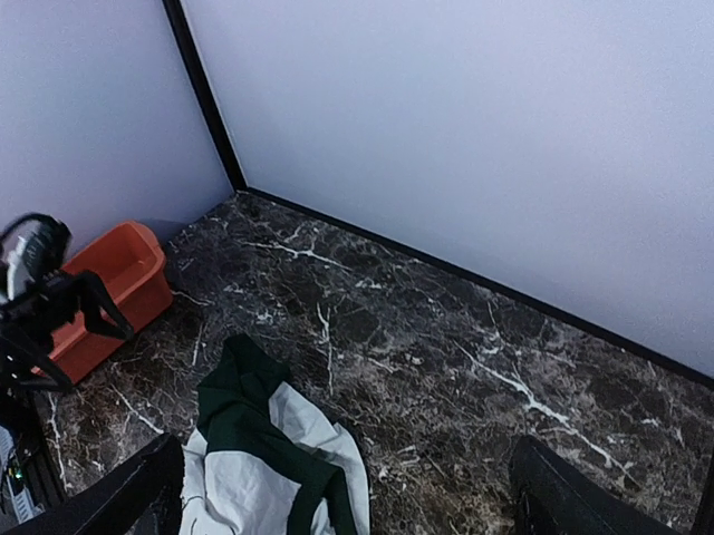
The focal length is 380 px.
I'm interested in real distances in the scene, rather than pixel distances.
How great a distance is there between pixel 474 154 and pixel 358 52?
22.2 centimetres

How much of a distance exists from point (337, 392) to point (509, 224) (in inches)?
13.40

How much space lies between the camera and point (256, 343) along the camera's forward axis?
0.586 meters

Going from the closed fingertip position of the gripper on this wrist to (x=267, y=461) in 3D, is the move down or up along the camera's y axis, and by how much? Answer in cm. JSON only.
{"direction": "down", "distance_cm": 15.8}

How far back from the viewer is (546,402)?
0.425 metres

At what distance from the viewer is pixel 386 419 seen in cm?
45.9

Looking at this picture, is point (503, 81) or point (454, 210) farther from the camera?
point (454, 210)

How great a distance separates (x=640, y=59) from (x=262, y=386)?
0.593 m

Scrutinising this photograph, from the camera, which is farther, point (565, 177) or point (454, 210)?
point (454, 210)

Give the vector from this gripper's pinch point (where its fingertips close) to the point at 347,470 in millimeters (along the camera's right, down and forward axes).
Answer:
(1, 192, 323)

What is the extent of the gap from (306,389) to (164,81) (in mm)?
736

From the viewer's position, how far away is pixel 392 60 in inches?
18.48

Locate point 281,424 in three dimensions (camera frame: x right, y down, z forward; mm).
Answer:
(-84, 203, 466)

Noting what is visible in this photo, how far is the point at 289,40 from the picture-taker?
0.559 meters

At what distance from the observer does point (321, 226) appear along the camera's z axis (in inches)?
30.35

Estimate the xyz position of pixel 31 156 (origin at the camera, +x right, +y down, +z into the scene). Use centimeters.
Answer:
(-64.3, -22.9, 57.4)

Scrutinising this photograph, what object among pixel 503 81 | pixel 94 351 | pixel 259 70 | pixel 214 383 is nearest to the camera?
pixel 503 81

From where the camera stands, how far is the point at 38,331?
28.1 centimetres

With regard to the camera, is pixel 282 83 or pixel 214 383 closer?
pixel 214 383

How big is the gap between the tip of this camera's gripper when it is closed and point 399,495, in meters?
0.364

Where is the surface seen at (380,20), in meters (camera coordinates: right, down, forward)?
(0.046, -0.330, 0.435)

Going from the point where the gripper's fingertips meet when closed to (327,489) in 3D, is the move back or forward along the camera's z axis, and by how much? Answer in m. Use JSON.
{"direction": "forward", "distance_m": 0.281}

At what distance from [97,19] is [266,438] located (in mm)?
842

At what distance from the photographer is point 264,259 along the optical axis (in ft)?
2.396

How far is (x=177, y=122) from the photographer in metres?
0.812

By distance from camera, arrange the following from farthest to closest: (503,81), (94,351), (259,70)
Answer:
(259,70)
(94,351)
(503,81)

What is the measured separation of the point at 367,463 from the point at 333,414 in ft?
0.275
